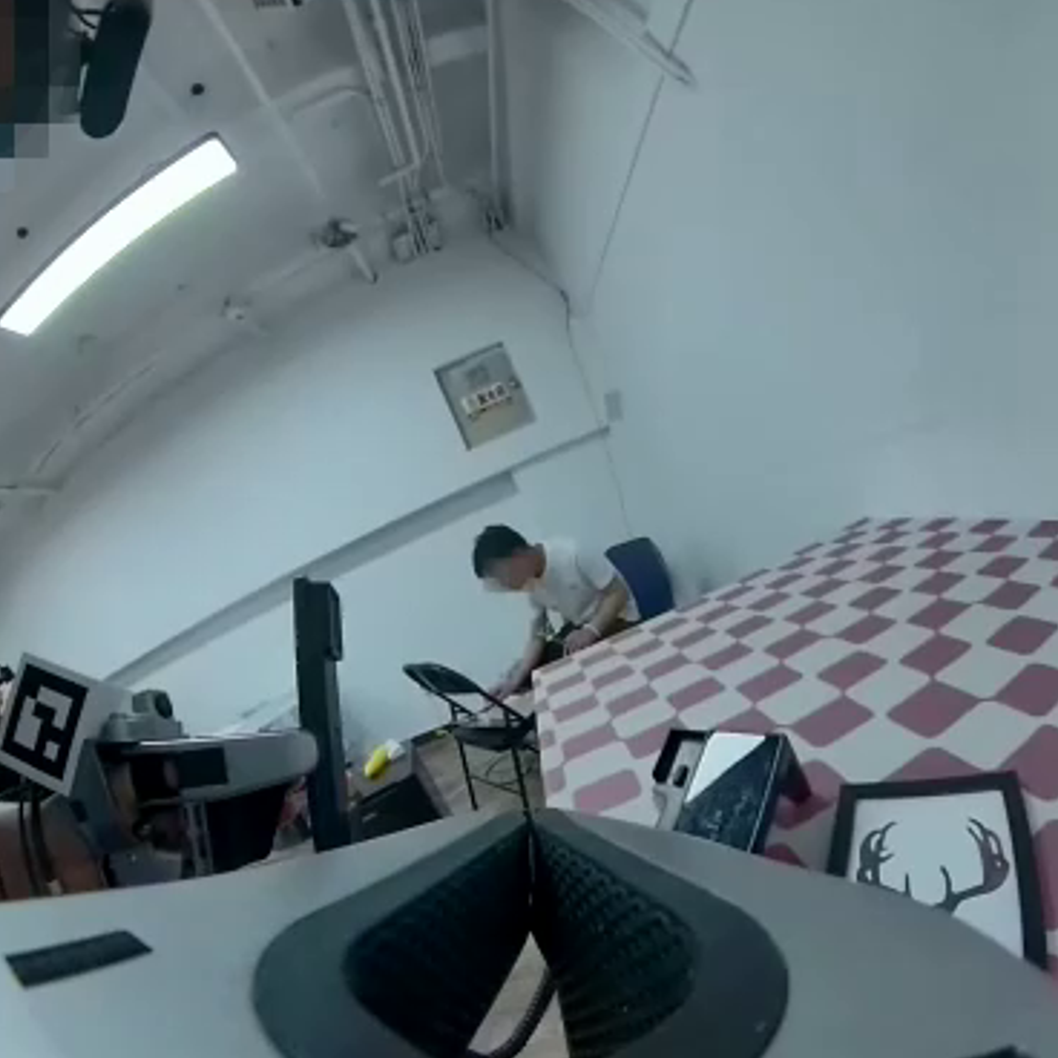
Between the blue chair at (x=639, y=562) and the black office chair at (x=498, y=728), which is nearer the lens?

Between the black office chair at (x=498, y=728) and the blue chair at (x=639, y=562), the one that comes first in depth is the black office chair.

